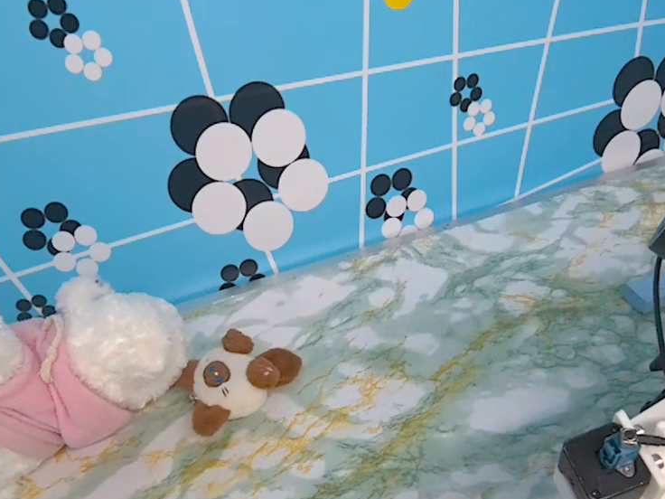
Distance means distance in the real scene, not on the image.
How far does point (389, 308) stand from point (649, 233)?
289 mm

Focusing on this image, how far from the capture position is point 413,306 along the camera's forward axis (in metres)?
0.60

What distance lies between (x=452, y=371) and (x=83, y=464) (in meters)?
0.32

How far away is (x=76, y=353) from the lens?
16.97 inches

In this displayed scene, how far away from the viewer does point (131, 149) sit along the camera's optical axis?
0.59 m

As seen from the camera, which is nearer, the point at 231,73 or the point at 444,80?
the point at 231,73

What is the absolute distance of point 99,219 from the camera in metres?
0.61

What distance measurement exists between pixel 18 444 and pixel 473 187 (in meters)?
0.55

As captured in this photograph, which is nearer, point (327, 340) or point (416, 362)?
point (416, 362)

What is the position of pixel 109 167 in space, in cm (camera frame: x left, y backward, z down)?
(21.0, -58.6, -7.0)

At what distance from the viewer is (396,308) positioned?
1.979 feet

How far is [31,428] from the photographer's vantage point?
1.405ft

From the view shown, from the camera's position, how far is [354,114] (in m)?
0.65

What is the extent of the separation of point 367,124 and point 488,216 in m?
0.18

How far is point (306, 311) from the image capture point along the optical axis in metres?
0.61

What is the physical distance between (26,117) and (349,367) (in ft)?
1.14

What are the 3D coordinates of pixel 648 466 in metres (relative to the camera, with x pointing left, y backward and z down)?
(-0.151, -0.282, 0.098)

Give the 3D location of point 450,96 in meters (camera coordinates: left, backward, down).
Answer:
(-0.127, -0.681, -0.150)

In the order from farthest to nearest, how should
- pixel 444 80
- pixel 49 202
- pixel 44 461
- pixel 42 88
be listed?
pixel 444 80 > pixel 49 202 > pixel 42 88 > pixel 44 461

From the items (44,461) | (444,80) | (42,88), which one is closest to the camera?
(44,461)

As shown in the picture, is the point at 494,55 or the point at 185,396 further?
the point at 494,55

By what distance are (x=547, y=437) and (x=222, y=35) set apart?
426 mm

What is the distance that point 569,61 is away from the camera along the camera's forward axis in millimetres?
712
